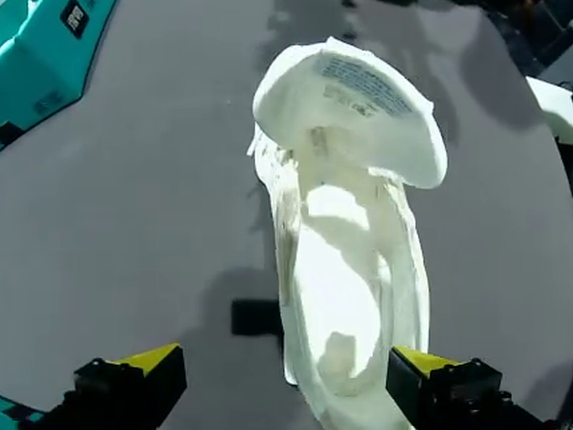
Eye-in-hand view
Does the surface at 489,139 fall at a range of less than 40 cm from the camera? yes
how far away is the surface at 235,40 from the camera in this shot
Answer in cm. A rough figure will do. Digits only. 28
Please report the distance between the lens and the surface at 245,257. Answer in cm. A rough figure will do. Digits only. 23
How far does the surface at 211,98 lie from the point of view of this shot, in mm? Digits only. 259
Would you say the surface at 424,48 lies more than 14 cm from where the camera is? yes
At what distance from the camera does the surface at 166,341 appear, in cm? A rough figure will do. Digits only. 21
